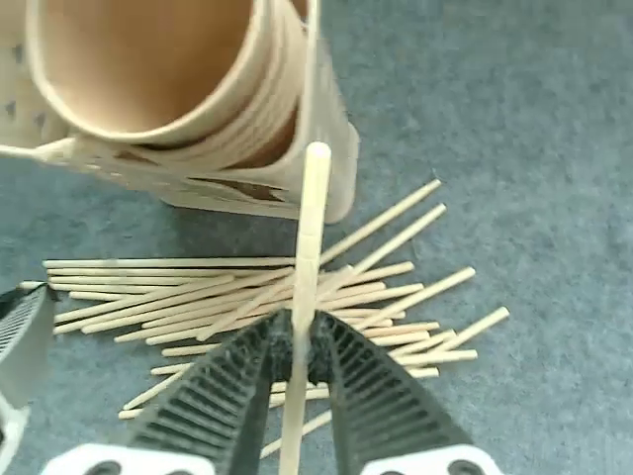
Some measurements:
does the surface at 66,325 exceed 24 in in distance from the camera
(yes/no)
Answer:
no
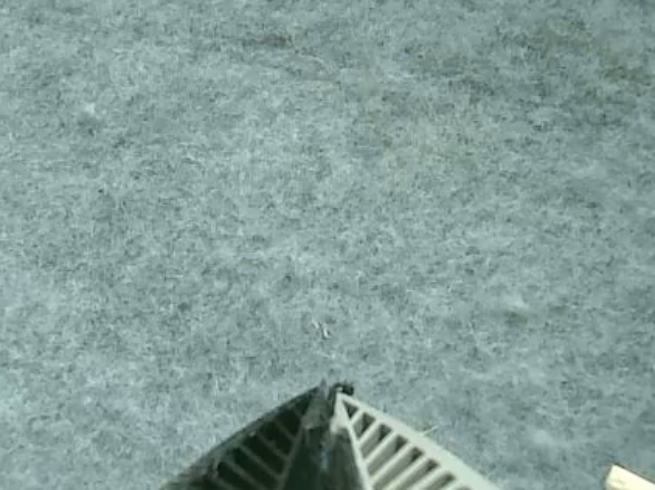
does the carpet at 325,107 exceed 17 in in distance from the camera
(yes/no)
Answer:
no
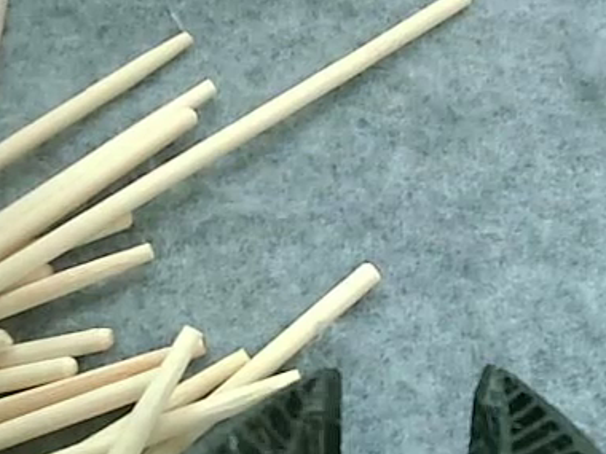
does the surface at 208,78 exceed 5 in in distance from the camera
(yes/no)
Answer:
yes
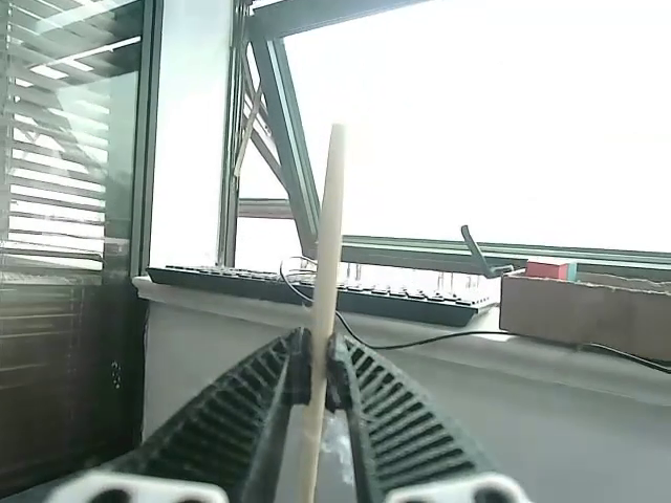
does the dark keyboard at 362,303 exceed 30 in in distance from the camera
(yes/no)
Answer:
no
